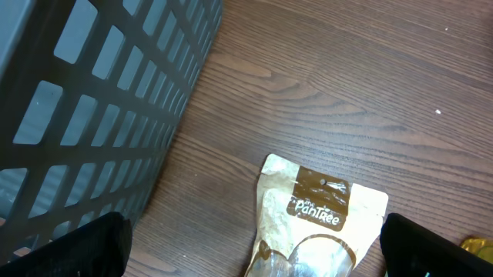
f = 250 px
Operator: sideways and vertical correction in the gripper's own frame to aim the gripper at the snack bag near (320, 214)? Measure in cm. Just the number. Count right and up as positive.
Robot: [8.8, -14.0]
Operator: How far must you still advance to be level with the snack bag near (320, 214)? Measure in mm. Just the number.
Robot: 159
